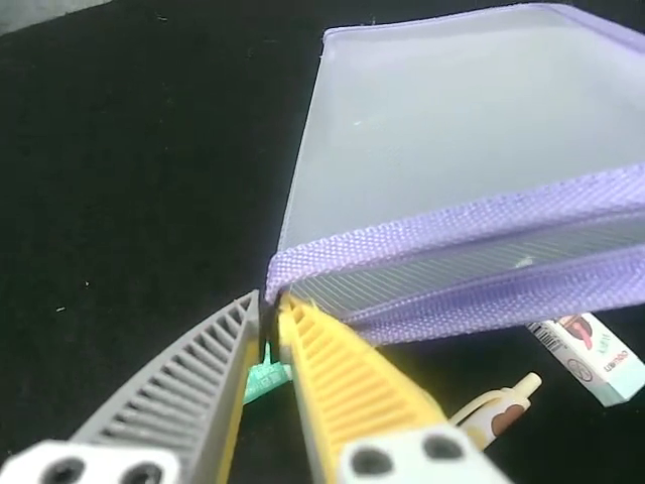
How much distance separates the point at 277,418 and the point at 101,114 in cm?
21.9

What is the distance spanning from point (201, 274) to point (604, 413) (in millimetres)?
179

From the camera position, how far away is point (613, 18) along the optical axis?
0.992 feet

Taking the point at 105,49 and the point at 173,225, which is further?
the point at 105,49

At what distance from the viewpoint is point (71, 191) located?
25.7 cm

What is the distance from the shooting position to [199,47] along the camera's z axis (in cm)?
32.0

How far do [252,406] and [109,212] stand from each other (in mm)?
132

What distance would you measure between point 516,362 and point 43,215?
24.5cm

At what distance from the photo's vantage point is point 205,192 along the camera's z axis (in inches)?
9.83

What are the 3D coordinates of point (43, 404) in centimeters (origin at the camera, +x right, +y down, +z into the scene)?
(-11.3, 7.1, 19.3)

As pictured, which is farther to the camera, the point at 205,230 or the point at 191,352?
the point at 205,230

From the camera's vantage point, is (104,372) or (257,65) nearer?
(104,372)

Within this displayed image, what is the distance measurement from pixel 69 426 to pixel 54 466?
140mm

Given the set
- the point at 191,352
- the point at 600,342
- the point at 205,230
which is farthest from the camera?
the point at 205,230

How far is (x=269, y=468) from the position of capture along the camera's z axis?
174 millimetres

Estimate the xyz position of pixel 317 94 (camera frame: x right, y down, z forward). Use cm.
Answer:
(0.4, -8.6, 27.9)

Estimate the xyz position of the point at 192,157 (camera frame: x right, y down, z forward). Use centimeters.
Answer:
(-6.8, -4.5, 26.4)

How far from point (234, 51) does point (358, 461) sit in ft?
0.975

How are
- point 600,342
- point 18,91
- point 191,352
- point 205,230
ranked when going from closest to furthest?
point 191,352 < point 600,342 < point 205,230 < point 18,91

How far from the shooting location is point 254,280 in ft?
0.715

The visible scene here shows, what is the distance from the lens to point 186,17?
1.120 feet

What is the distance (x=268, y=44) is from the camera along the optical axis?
0.317m

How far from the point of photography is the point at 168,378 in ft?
0.305
